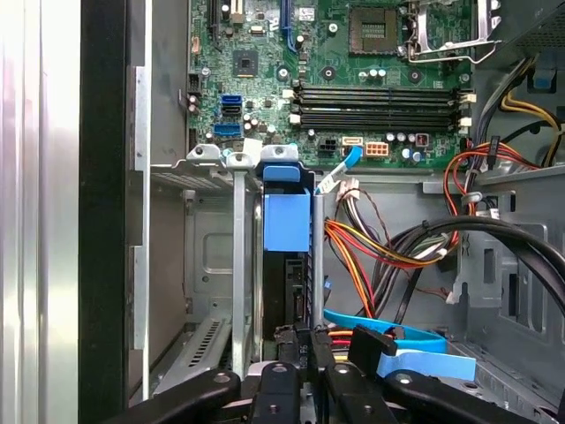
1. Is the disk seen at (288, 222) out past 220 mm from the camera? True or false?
false
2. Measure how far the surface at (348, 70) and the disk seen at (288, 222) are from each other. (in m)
around 0.197 m
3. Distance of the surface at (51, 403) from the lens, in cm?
around 31.3 cm
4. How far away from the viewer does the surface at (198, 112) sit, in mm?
around 294 mm
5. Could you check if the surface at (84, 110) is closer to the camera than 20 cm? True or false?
true
